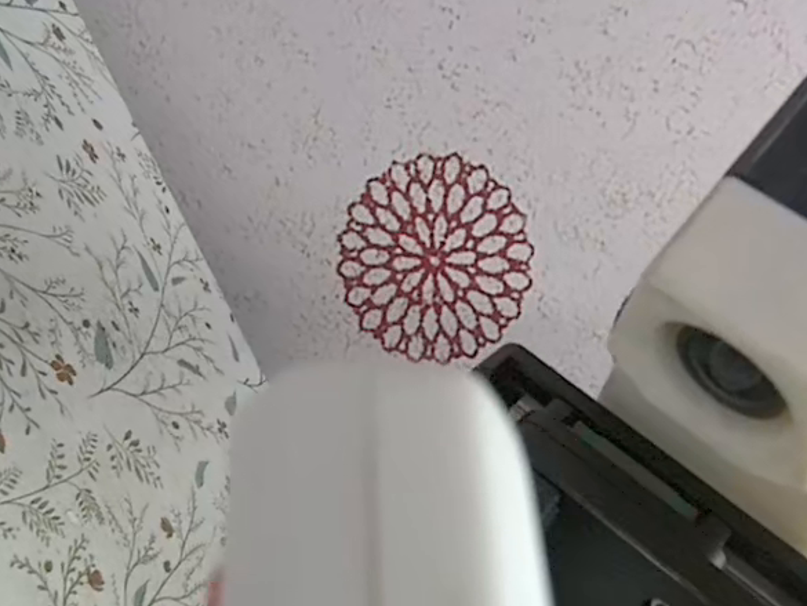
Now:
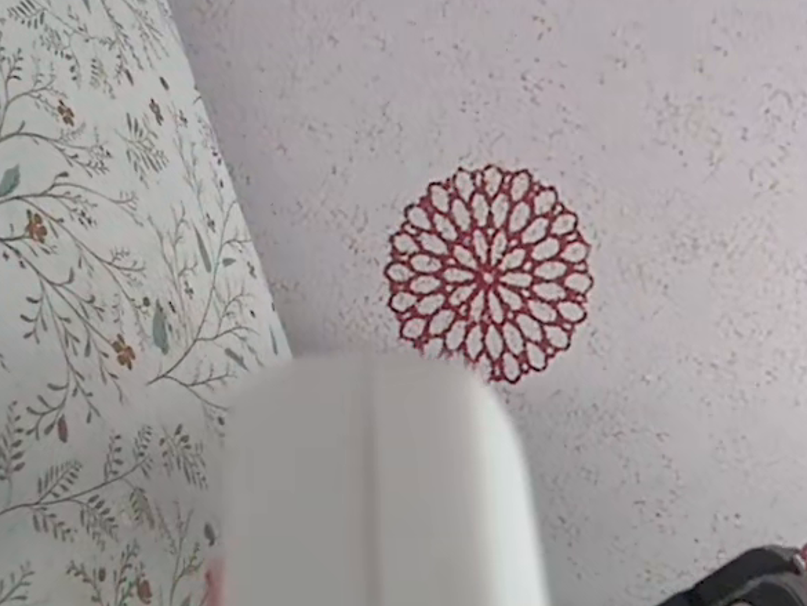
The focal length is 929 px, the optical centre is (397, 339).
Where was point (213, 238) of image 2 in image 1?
[159, 260]
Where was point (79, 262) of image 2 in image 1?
[10, 294]
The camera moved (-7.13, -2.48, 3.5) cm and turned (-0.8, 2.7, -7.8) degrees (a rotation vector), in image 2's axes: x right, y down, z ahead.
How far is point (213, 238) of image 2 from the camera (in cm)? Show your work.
Match in image 1: (159, 260)
Lens distortion: small
Corrected for the turn = (159, 260) rotated by (0.8, -2.7, 7.8) degrees = (126, 211)
Disparity in x = 126 - 213 = -87 px
Pixels from centre = 126 - 397 = -271 px
Depth = (focal length · move right - pixels from centre · move ahead) / disparity = (929 · (-7.13) - (-271) · 3.5) / (-87) = (-6623.77 - (-948.5)) / (-87) = -5675.27 / (-87) = 65.2 cm
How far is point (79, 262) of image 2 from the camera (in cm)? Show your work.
Match in image 1: (10, 294)
Lens distortion: small
Corrected for the turn = (10, 294) rotated by (0.8, -2.7, 7.8) degrees = (-32, 224)
Disparity in x = -32 - 79 = -111 px
Pixels from centre = -32 - 397 = -429 px
Depth = (focal length · move right - pixels from centre · move ahead) / disparity = (929 · (-7.13) - (-429) · 3.5) / (-111) = (-6623.77 - (-1501.5)) / (-111) = -5122.27 / (-111) = 46.1 cm
